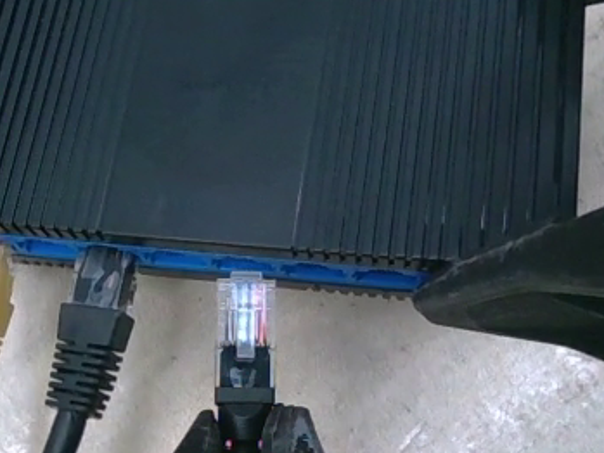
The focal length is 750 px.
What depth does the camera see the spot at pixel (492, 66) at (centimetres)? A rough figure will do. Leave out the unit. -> 15
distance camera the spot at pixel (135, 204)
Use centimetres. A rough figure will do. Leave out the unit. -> 15
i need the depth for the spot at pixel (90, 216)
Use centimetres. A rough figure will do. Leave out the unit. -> 15
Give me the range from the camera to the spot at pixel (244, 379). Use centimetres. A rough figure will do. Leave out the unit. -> 14
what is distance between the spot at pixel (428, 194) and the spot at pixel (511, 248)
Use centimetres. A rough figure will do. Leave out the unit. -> 3
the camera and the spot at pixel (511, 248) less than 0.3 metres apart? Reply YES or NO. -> YES
